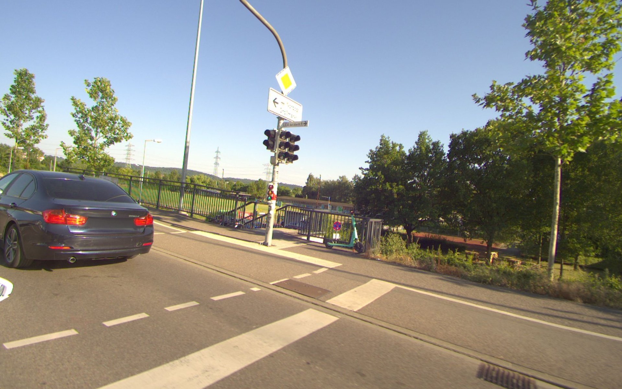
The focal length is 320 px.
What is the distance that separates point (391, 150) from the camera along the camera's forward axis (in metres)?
34.3

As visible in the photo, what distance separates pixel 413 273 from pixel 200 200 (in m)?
8.97

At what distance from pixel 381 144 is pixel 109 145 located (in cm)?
2544

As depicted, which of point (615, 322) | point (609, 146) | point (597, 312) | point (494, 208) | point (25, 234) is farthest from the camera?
point (494, 208)

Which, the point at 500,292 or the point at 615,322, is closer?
the point at 615,322

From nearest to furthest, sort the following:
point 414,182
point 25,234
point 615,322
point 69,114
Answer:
point 25,234 → point 615,322 → point 69,114 → point 414,182

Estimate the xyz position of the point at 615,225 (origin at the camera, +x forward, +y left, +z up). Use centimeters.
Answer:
(2572, -2439, -171)

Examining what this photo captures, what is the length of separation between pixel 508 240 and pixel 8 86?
48476 millimetres

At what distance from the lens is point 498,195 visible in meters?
30.0

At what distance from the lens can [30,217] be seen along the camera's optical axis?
443 centimetres

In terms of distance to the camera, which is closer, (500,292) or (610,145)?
(500,292)

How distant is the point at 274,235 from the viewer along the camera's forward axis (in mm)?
11241

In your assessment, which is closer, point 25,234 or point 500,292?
point 25,234

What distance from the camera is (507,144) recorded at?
8.01 m

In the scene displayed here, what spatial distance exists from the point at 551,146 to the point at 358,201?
30991 millimetres

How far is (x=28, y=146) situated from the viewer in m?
26.1

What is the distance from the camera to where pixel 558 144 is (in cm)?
726

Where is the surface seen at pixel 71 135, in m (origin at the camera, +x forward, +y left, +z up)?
(18.79, 14.19, 3.86)

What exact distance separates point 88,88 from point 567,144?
939 inches

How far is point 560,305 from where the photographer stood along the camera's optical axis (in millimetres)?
5971

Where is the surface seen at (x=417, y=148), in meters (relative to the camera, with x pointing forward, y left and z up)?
(38.42, -12.56, 6.35)

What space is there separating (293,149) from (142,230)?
16.4 feet

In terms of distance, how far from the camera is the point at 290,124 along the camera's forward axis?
29.5ft
